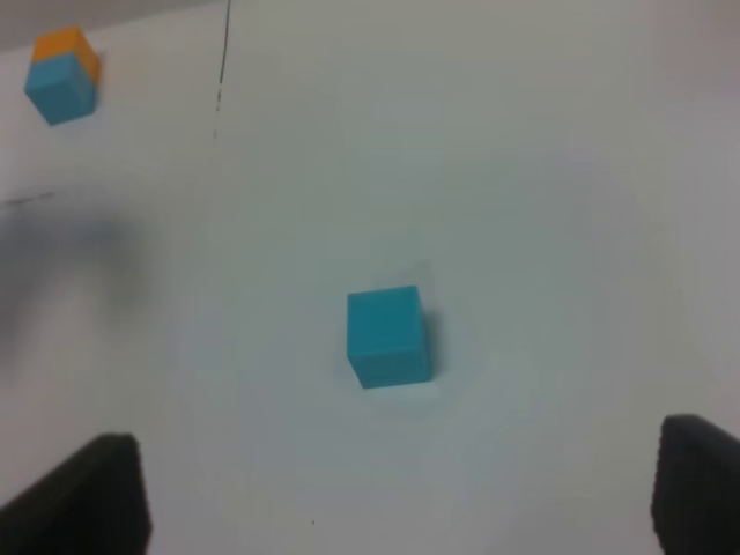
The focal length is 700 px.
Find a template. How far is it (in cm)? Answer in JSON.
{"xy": [60, 75], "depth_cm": 58.2}
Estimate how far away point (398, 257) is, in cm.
45.5
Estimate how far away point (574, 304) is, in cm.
40.9
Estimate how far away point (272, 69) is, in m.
0.598
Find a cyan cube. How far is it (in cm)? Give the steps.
Location: (389, 335)
Endpoints: (381, 289), (393, 385)
Size in pixels = sqrt((393 - 381)^2 + (385 - 289)^2) = 97 px
Physical size: about 5.5 cm
Distance from the camera = focal length * physical size / size in pixels = 700 * 5.5 / 97 = 39.7 cm
